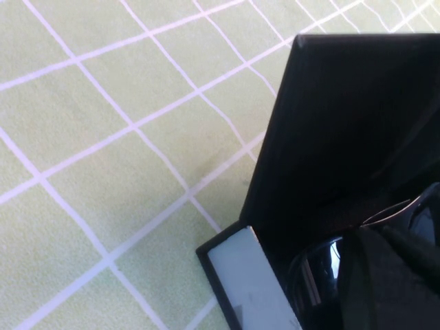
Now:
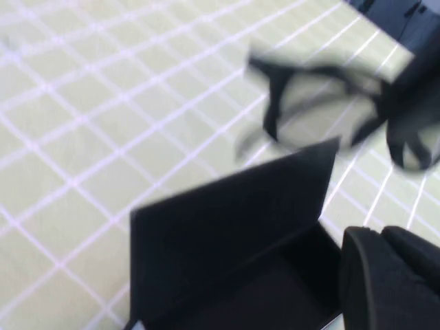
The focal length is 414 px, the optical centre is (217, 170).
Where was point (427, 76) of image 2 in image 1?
out of view
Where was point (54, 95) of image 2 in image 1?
out of view
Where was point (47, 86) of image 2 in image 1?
out of view
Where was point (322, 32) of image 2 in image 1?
out of view
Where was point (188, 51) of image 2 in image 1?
out of view
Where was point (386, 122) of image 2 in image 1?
moved
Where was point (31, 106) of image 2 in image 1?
out of view
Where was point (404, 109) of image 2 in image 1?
moved
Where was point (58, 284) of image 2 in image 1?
[131, 153]
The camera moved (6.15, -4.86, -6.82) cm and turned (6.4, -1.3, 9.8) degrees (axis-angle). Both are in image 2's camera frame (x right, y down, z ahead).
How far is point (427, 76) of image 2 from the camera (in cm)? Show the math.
Same point in image 1: out of view, so can't triangulate
Estimated depth ≈ 15.4 cm
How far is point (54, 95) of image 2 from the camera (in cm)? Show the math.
Same point in image 1: out of view, so can't triangulate
Estimated depth ≈ 33.9 cm
